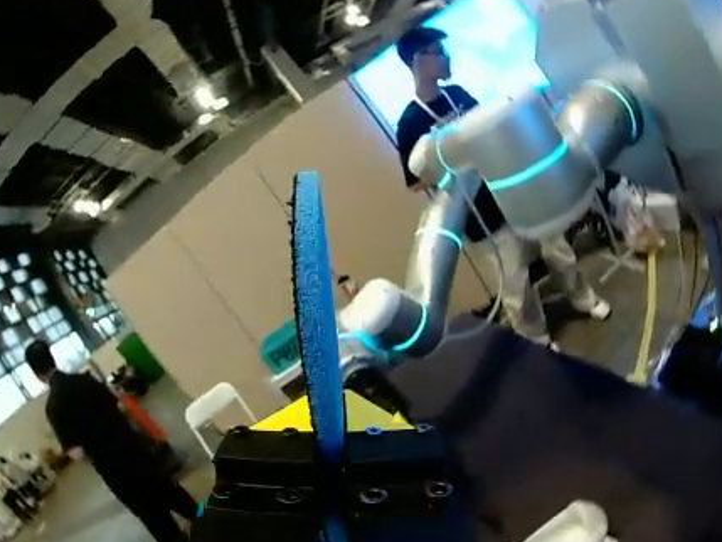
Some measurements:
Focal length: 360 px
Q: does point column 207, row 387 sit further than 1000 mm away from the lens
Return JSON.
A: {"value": true}
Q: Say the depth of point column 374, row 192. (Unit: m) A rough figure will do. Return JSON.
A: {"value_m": 2.20}
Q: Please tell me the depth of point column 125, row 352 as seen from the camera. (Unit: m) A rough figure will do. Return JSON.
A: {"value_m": 5.41}
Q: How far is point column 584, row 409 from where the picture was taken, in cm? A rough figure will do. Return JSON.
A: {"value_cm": 53}
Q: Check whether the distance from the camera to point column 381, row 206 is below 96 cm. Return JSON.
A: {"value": false}
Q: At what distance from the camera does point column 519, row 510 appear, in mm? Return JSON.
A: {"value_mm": 445}
